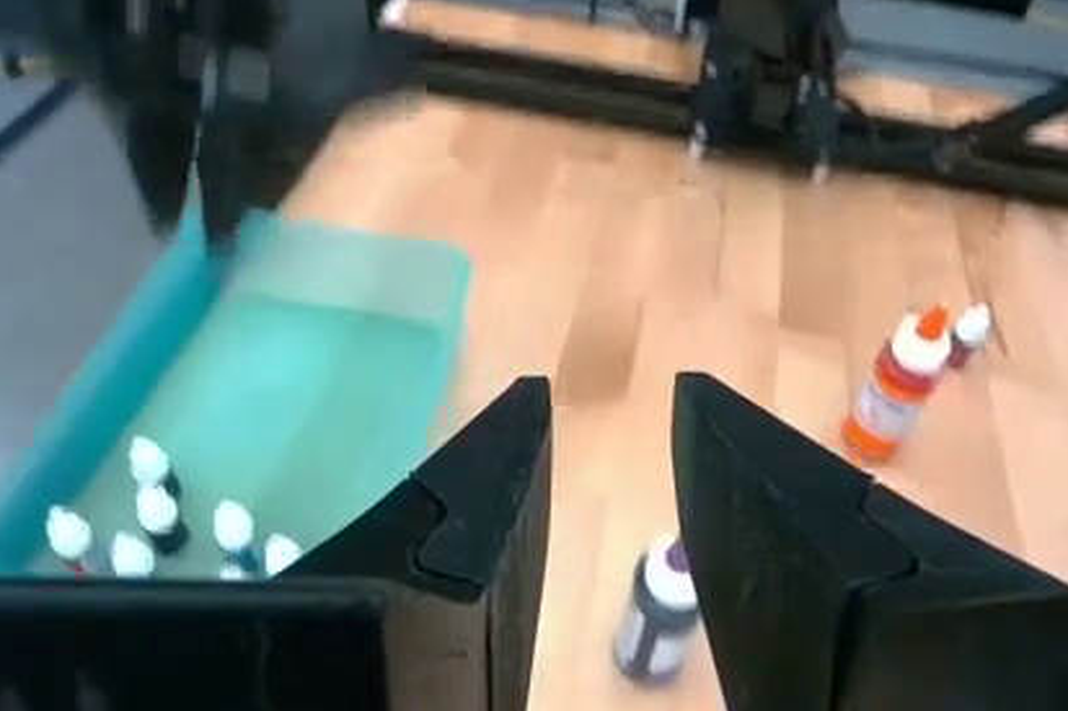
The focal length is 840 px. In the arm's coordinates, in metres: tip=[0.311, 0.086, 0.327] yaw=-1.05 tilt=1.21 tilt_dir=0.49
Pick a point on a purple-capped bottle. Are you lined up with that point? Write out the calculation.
Purple-capped bottle: pixel (660, 621)
Spot straight below the gripper: below the image
Error right in the image: about 0.059 m
Error up in the image: about 0.099 m
Image right, in the arm's axes = (cos(yaw), sin(yaw)) = (cos(-1.05), sin(-1.05)) = (0.498, -0.867)
Image up, in the arm's axes = (-sin(yaw), cos(yaw)) = (0.867, 0.498)
Move = error right * image right + error up * image up = 0.059 * (0.498, -0.867) + 0.099 * (0.867, 0.498) = (0.115, -0.002) m
New position = tip + move = (0.311, 0.086) + (0.115, -0.002) = (0.426, 0.084) m
Length of the move = sqrt(0.115^2 + (-0.002)^2) = 0.115 m
Lined up (within 0.02 m)? 0.115 >= 0.02, so no
